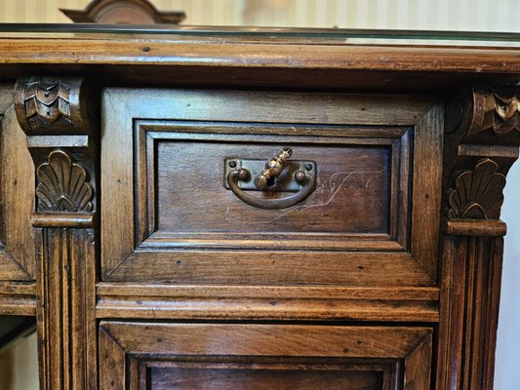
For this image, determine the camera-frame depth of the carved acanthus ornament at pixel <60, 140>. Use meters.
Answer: I'd say 0.440 m.
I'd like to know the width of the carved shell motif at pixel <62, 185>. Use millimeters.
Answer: Looks like 54 mm.
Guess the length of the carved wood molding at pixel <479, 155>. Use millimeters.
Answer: Maybe 136 mm.
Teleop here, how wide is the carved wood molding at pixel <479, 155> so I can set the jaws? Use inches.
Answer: About 2.6 in, judging by the image.
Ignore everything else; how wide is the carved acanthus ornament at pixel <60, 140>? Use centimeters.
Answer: The carved acanthus ornament at pixel <60, 140>: about 6.3 cm.
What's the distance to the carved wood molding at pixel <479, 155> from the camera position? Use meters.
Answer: The camera is 0.438 m from the carved wood molding at pixel <479, 155>.
